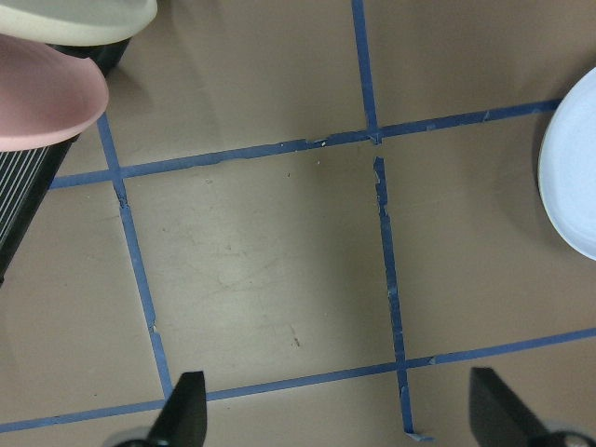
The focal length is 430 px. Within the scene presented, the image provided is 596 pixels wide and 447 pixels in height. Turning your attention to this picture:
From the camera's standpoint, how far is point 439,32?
38.2cm

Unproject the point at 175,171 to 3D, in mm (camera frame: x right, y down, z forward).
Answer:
(-115, -49, 396)

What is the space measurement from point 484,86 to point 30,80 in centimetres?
37.1

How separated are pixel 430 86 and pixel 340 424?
1.162 feet

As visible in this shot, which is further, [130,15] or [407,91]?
[407,91]

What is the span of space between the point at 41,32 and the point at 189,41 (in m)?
0.163

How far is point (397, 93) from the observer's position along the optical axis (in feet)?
1.284

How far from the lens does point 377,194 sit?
41.0 cm

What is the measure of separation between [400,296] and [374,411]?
0.430 ft

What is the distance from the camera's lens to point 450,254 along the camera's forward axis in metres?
0.427

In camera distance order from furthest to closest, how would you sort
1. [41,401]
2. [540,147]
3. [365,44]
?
1. [41,401]
2. [540,147]
3. [365,44]

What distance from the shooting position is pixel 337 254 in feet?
1.381

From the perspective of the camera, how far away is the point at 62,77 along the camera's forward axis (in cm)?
31.7

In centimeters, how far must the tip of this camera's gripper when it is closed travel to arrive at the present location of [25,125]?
24.0

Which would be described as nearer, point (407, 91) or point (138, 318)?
point (407, 91)

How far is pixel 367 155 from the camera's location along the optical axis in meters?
0.402

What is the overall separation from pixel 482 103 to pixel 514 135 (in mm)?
44

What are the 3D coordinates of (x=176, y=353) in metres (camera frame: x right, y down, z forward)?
(-0.125, 0.129, 0.435)

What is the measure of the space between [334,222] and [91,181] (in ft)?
0.745

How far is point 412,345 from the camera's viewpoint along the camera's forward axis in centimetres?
44.6

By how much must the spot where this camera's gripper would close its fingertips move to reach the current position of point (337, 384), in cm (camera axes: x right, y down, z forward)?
(2.6, 10.8, 29.1)

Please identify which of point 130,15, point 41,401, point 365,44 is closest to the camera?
point 130,15

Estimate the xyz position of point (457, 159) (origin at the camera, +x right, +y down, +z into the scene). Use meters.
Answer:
(0.148, -0.062, 0.407)

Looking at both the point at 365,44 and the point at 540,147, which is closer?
the point at 365,44

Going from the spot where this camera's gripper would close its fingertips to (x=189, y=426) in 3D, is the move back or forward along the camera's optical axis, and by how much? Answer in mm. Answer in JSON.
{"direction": "back", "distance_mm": 35}

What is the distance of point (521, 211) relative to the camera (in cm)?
42.2

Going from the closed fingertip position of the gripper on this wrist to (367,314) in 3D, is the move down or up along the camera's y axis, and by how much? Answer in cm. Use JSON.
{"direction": "down", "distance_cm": 3.2}
